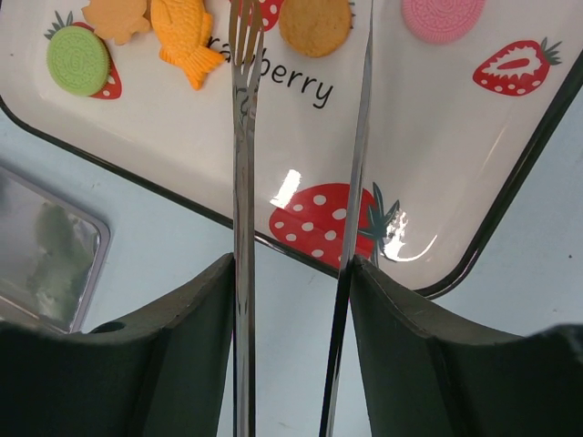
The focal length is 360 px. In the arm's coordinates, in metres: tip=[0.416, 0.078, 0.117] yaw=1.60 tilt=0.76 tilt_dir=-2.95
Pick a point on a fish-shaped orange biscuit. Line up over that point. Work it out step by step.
Fish-shaped orange biscuit: pixel (184, 36)
Spot straight below the gripper: (316, 225)
Gap right in the image ≈ -0.080 m
Gap up in the image ≈ 0.119 m
Image right, in the arm's axes = (cos(yaw), sin(yaw)) = (cos(1.60), sin(1.60)) = (-0.029, 1.000)
Image up, in the arm's axes = (-sin(yaw), cos(yaw)) = (-1.000, -0.029)
Move = gap right × image right + gap up × image up = -0.080 × (-0.029, 1.000) + 0.119 × (-1.000, -0.029) = (-0.117, -0.083) m
Target = tip + move = (0.416, 0.078) + (-0.117, -0.083) = (0.299, -0.005) m
Distance to move = √((-0.117)² + (-0.083)²) = 0.143 m
Already lined up (within 0.02 m)? 0.143 ≥ 0.02, so no
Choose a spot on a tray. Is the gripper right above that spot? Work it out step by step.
Tray: pixel (437, 164)
Spot straight below the gripper: (316, 225)
Gap right in the image ≈ 0.076 m
Gap up in the image ≈ 0.040 m
Image right, in the arm's axes = (cos(yaw), sin(yaw)) = (cos(1.60), sin(1.60)) = (-0.029, 1.000)
Image up, in the arm's axes = (-sin(yaw), cos(yaw)) = (-1.000, -0.029)
Move = gap right × image right + gap up × image up = 0.076 × (-0.029, 1.000) + 0.040 × (-1.000, -0.029) = (-0.042, 0.075) m
Target = tip + move = (0.416, 0.078) + (-0.042, 0.075) = (0.374, 0.153) m
Distance to move = √((-0.042)² + 0.075²) = 0.086 m
Lined up (within 0.02 m)? 0.086 ≥ 0.02, so no
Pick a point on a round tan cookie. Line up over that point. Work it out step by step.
Round tan cookie: pixel (315, 25)
Spot straight below the gripper: (316, 225)
Gap right in the image ≈ 0.001 m
Gap up in the image ≈ 0.124 m
Image right, in the arm's axes = (cos(yaw), sin(yaw)) = (cos(1.60), sin(1.60)) = (-0.029, 1.000)
Image up, in the arm's axes = (-sin(yaw), cos(yaw)) = (-1.000, -0.029)
Move = gap right × image right + gap up × image up = 0.001 × (-0.029, 1.000) + 0.124 × (-1.000, -0.029) = (-0.124, -0.003) m
Target = tip + move = (0.416, 0.078) + (-0.124, -0.003) = (0.292, 0.075) m
Distance to move = √((-0.124)² + (-0.003)²) = 0.124 m
Already lined up (within 0.02 m)? 0.124 ≥ 0.02, so no
